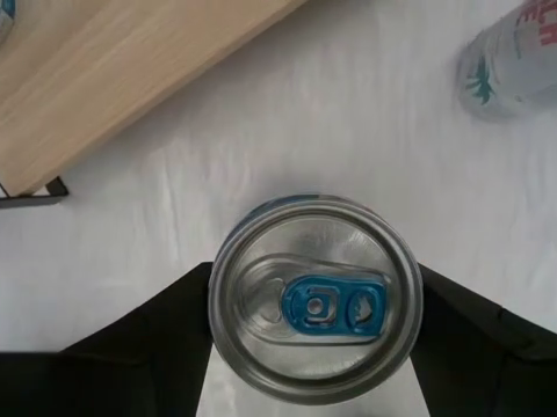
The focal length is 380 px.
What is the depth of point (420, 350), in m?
0.09
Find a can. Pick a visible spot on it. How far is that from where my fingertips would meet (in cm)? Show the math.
Where the fingertips would meet: pixel (299, 277), depth ≈ 11.0 cm
Can: pixel (316, 302), depth ≈ 8.3 cm
Ahead = object depth - fingertip depth = 8.3 - 11.0 = -2.7 cm
Right of the fingertips ≈ 0.1 cm
Down from the fingertips ≈ 0.1 cm
Straight-line distance = sqrt(ahead^2 + right^2 + down^2) = sqrt((-2.7)^2 + 0.1^2 + 0.1^2) = 2.7 cm
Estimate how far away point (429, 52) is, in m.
0.23
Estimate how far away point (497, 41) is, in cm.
18.2
